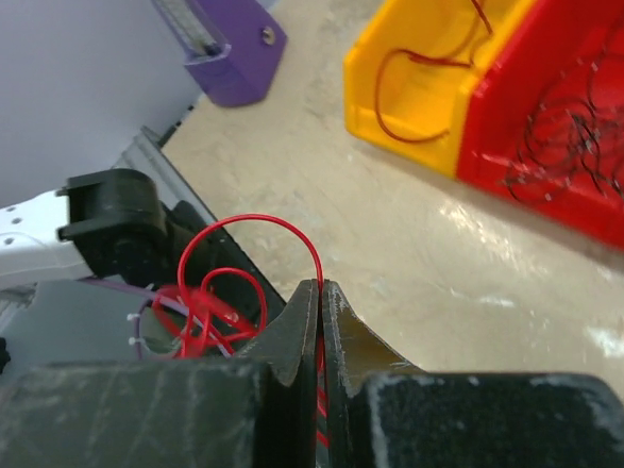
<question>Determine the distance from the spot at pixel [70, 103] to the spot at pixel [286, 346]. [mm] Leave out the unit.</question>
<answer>605</answer>
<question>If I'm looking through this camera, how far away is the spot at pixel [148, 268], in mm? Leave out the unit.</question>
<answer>363</answer>
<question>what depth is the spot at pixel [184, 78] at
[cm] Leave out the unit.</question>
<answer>62.8</answer>
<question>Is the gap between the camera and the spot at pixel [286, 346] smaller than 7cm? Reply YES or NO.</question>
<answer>NO.</answer>
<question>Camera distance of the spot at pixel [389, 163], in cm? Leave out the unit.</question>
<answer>38.1</answer>
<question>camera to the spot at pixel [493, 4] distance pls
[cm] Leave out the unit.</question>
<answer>35.6</answer>
